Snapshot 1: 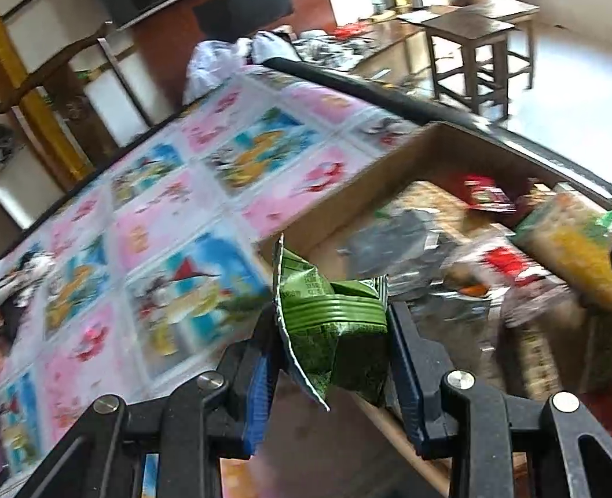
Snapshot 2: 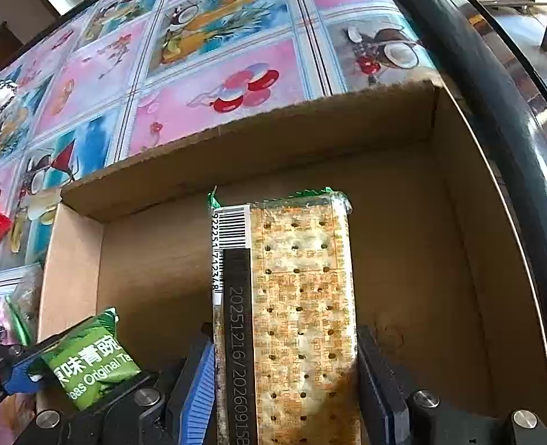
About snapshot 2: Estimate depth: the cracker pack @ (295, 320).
0.100m.

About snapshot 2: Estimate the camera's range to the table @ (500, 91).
It's roughly 0.150m from the lens.

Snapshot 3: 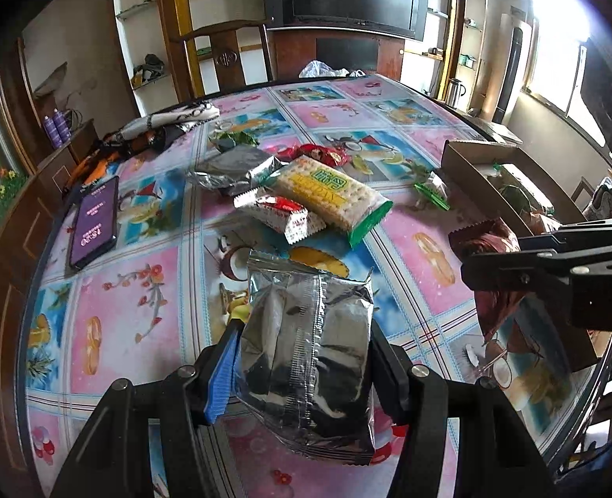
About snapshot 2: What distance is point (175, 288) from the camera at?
Maybe 0.162m.

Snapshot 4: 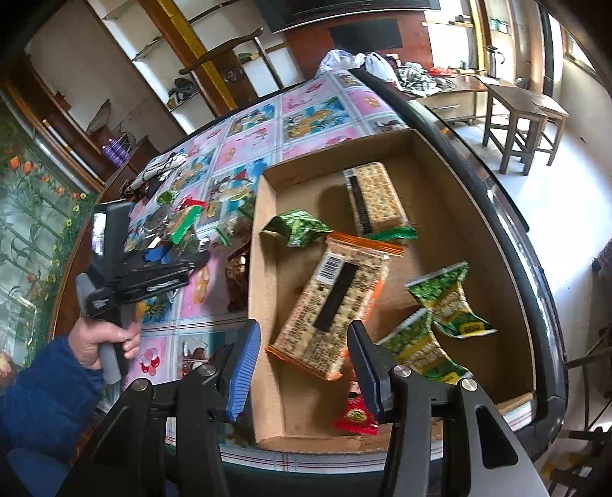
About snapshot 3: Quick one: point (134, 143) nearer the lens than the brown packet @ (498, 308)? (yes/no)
No.

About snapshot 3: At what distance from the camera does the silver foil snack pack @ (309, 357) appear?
I'd say 0.093m.

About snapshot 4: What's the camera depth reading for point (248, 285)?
Roughly 0.226m from the viewpoint.

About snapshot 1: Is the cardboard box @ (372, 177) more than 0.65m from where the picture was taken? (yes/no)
No.

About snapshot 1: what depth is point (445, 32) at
About 1.210m.

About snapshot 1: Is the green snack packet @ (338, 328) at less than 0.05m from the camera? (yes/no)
No.

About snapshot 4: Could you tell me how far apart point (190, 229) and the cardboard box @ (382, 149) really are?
It's about 0.278m.

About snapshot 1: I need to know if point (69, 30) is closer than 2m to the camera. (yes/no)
Yes.

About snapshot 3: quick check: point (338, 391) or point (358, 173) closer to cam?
Point (338, 391) is in front.

